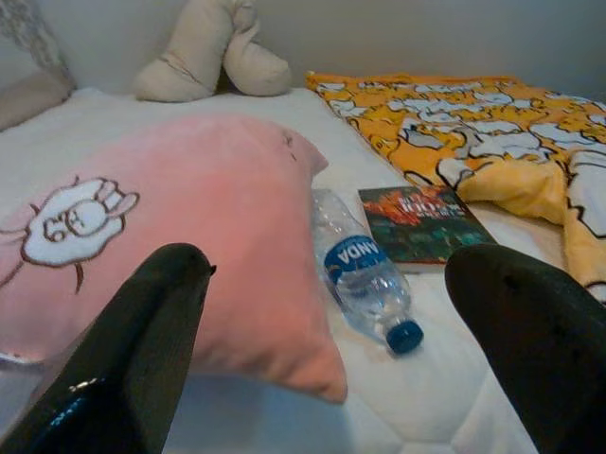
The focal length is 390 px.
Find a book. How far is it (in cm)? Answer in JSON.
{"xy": [421, 221], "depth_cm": 48.7}
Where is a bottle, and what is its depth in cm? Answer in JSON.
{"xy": [365, 270], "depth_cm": 35.8}
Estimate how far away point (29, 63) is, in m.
1.082
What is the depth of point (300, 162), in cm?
41.0
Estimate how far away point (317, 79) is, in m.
1.295
